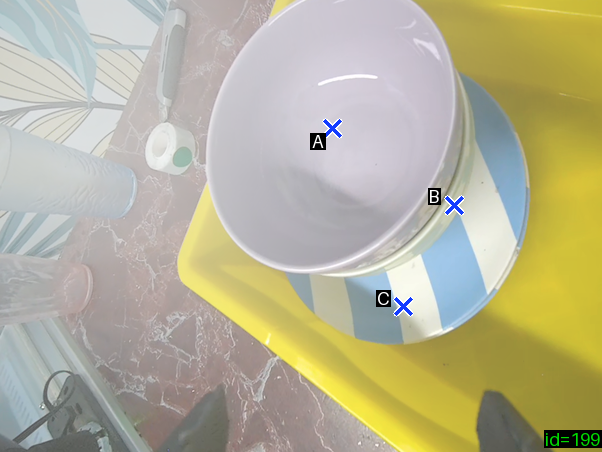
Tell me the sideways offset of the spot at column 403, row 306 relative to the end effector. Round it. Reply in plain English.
For the spot at column 403, row 306: 4 cm to the right.

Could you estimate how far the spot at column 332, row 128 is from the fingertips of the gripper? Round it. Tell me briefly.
20 cm away.

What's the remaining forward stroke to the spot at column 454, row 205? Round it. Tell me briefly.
Around 13 cm to go.

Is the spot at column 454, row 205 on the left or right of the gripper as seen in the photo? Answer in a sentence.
That's right.

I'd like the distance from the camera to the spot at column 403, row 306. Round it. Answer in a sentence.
I'd estimate 27 cm.

